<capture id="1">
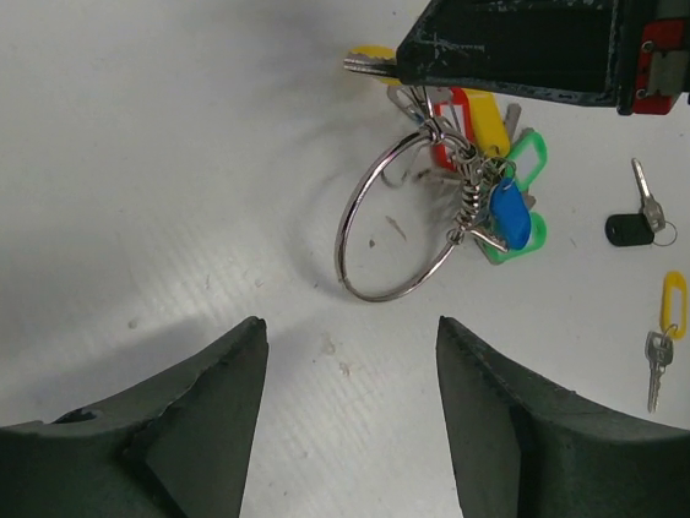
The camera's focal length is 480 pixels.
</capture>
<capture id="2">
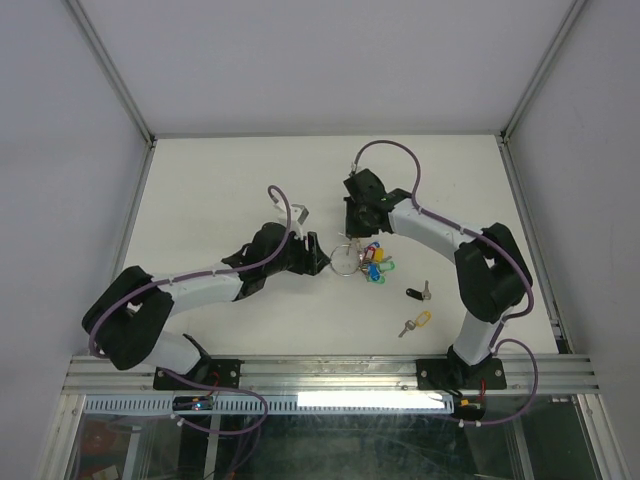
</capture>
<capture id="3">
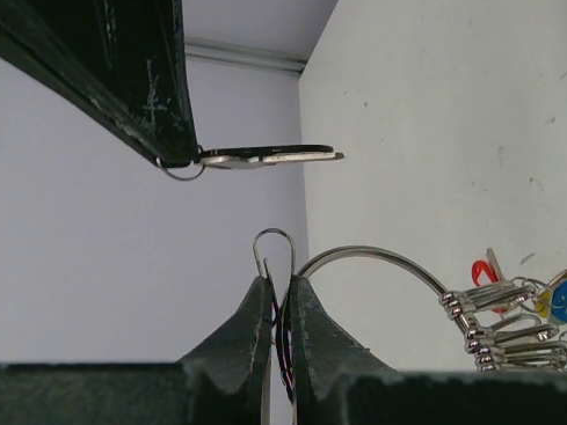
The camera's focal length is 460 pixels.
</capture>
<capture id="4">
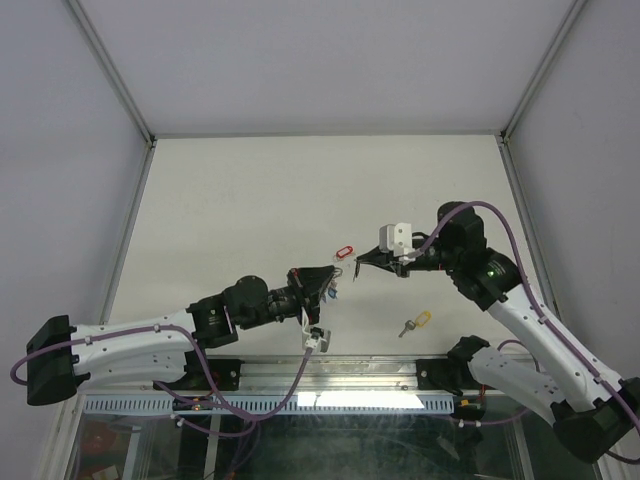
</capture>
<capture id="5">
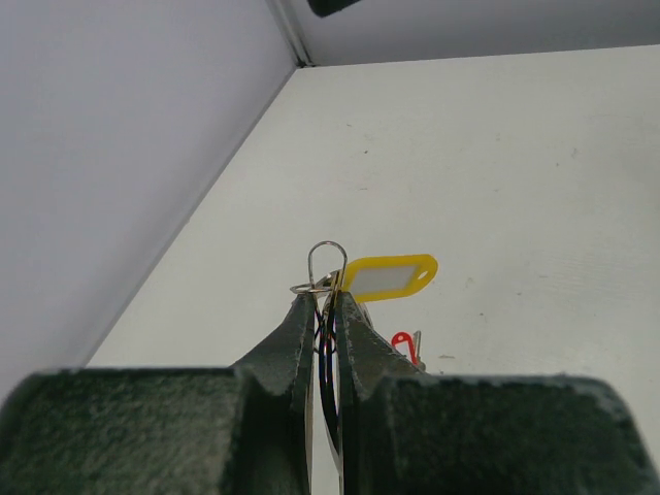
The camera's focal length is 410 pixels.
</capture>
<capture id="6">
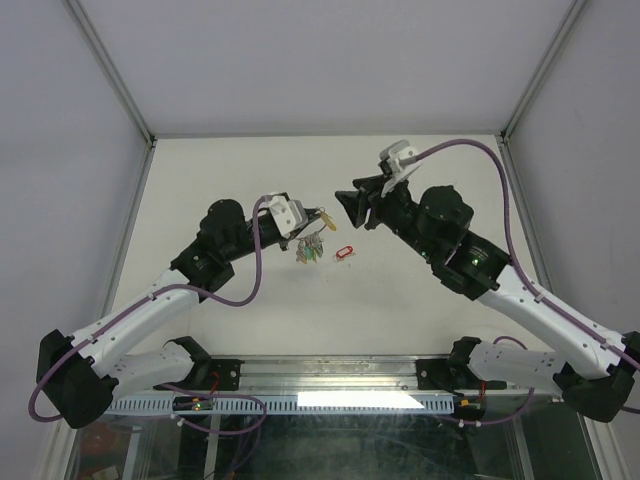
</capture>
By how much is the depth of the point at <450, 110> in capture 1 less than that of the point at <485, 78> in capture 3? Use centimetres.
11.9 cm.
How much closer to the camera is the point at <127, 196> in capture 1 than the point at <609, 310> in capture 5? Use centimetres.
18.0 cm.
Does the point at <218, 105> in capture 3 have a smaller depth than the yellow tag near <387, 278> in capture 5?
No.
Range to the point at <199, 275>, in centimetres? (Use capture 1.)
19.5 cm.
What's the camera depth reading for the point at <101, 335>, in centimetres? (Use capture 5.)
61.3 cm.
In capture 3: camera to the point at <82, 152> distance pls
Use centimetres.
76.5 cm.
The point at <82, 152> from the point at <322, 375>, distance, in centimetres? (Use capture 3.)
78.3 cm.
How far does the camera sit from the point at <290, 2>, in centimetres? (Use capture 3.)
79.4 cm.
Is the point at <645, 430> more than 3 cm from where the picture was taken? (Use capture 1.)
Yes.
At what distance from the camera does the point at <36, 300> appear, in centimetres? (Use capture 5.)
53.7 cm.
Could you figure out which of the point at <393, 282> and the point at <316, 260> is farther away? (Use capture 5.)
The point at <316, 260>.
